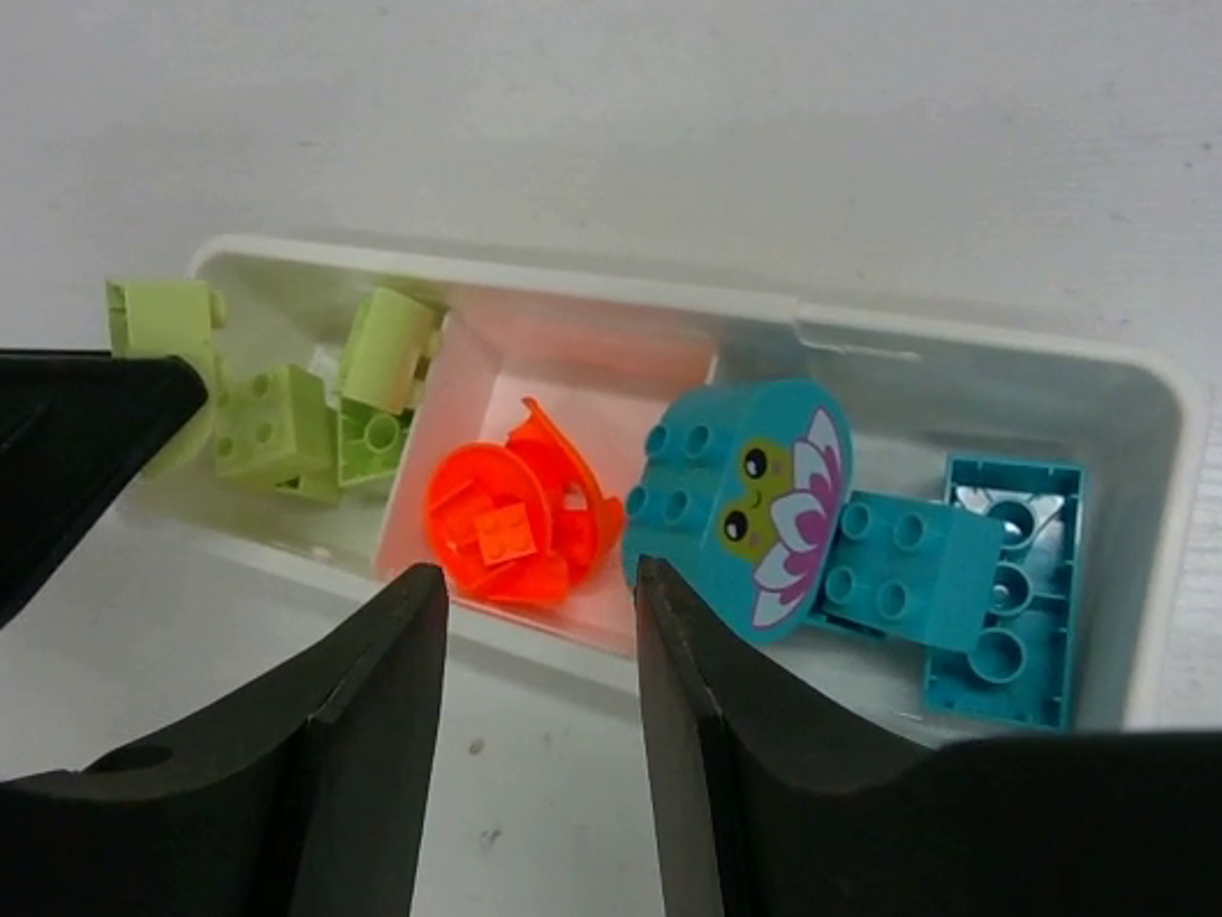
[request] Camera's view: is rightward or leftward the way to push the cyan-blue lego at (1012, 677) so it ends up touching the yellow-green lego at (394, 329)?
(a) rightward
(b) leftward
[reply] (b)
[request] Suppose the cyan-blue lego at (1012, 677) is moved to where the yellow-green lego at (394, 329) now sits. Which way does it go in the image, right or left?
(a) left
(b) right
[reply] (a)
